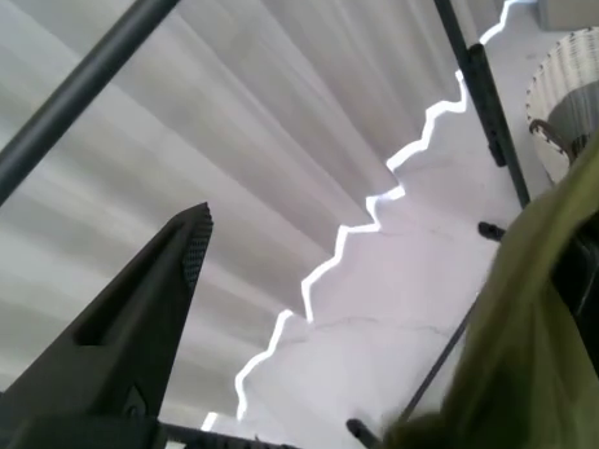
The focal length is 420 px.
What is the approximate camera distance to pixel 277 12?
1093 mm

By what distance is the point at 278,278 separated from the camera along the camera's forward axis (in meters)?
1.423

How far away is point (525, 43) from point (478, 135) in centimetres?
46.5

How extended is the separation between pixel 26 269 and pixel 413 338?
3.328ft

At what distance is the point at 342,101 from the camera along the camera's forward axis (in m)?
1.308

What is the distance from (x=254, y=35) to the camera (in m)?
1.079

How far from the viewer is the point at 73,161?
95.0 centimetres

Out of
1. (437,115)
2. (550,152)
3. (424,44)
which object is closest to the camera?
(550,152)

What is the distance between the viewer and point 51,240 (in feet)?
3.224

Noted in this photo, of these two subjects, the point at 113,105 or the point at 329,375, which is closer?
the point at 113,105

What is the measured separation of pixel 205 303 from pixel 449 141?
1043 mm

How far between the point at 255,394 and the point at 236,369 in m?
0.110

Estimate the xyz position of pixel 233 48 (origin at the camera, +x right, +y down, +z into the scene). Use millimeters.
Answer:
(-160, -440, 1061)

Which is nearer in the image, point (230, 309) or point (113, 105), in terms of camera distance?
point (113, 105)

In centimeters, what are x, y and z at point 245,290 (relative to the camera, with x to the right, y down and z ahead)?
(-16.7, 21.2, 135.4)

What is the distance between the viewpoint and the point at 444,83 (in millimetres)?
1537

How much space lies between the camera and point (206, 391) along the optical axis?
4.566 feet

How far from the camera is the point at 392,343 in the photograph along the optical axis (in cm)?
126.5

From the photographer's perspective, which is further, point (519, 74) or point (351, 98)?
point (519, 74)

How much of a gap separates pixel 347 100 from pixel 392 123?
0.252 m

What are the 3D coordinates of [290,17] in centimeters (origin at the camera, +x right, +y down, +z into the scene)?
(-2.0, -55.2, 111.7)

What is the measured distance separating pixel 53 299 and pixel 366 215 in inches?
39.19

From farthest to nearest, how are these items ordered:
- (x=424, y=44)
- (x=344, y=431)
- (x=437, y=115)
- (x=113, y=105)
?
(x=437, y=115), (x=424, y=44), (x=344, y=431), (x=113, y=105)
